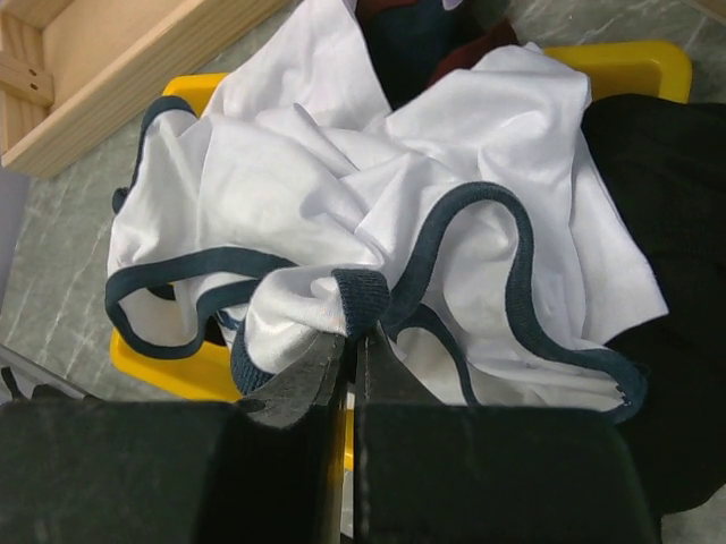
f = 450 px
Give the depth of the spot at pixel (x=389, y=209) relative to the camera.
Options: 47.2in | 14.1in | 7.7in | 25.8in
7.7in
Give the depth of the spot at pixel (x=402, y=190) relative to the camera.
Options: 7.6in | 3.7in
7.6in
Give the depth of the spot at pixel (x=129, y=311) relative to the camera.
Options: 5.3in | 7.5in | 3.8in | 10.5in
10.5in
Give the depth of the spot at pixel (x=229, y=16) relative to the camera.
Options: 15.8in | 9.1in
15.8in
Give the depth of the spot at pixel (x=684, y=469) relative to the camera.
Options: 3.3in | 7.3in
7.3in
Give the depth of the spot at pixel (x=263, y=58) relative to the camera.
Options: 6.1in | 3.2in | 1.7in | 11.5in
11.5in
